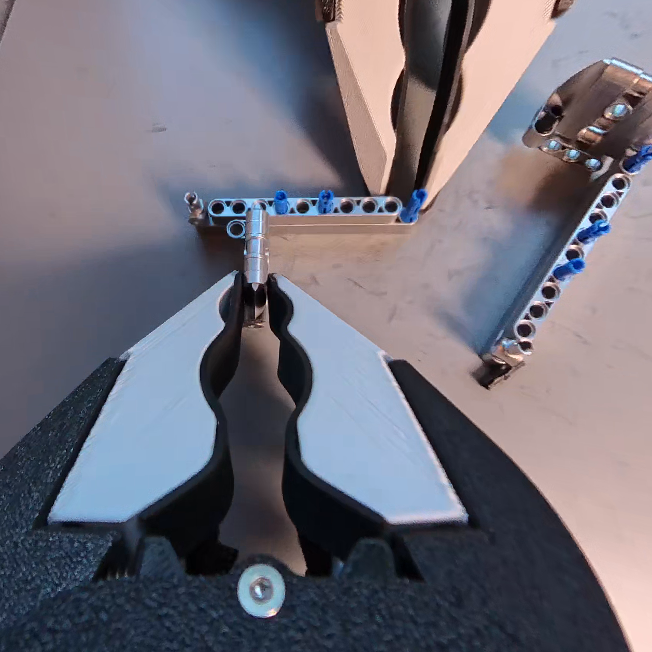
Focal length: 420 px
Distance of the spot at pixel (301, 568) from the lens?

around 14.6 cm

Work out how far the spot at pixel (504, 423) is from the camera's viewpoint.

around 16.1 cm

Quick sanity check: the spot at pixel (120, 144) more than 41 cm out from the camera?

no

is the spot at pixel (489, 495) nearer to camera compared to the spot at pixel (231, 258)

yes

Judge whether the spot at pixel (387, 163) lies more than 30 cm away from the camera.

no

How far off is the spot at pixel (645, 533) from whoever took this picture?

around 15.7 cm

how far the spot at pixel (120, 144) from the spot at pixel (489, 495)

around 18.7 cm

